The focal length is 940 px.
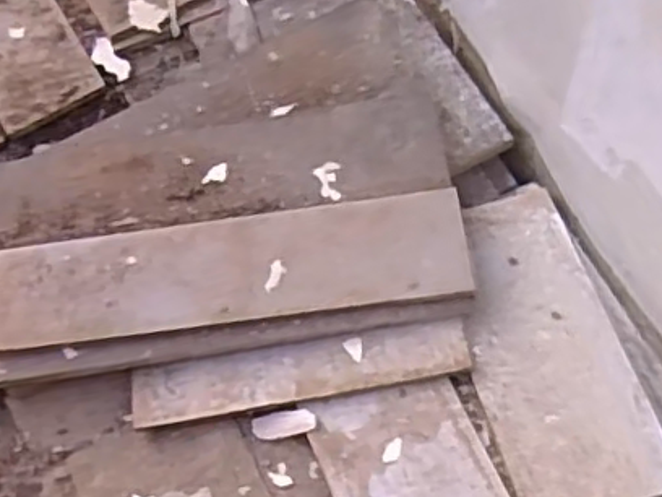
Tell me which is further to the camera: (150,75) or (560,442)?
(150,75)

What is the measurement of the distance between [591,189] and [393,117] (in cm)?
12.8

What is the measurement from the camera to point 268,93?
617 millimetres

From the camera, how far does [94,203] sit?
58.1cm

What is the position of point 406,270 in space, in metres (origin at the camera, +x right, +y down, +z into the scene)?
(0.043, 0.012, 0.532)

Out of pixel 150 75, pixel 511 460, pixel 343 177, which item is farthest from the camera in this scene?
pixel 150 75

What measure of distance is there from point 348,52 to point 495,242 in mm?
165

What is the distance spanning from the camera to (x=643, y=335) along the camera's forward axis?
0.556m

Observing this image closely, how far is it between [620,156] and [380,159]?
14.1cm

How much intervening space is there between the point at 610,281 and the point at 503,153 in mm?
105

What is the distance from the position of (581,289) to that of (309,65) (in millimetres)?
229

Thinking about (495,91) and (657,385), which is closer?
(657,385)

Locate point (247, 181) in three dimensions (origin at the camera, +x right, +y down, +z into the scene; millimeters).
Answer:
(-52, -42, 580)

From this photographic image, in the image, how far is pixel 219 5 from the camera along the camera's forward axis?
66.5 centimetres

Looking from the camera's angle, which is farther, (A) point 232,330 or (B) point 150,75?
(B) point 150,75

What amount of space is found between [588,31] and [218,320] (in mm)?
255

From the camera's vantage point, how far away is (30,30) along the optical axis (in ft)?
2.189

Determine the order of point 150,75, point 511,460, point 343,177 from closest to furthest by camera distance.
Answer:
point 511,460 → point 343,177 → point 150,75

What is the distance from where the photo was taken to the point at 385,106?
0.599 metres

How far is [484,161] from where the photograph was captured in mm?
603

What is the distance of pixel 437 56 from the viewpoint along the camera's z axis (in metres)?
0.625

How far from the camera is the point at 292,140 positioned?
0.594 meters

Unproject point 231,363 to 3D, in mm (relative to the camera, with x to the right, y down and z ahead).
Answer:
(-59, 68, 549)
